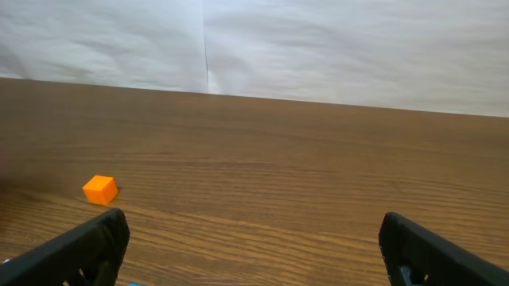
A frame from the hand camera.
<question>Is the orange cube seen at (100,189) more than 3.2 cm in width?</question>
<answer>Yes.</answer>
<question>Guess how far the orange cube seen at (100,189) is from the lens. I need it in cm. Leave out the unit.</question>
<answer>32.9</answer>
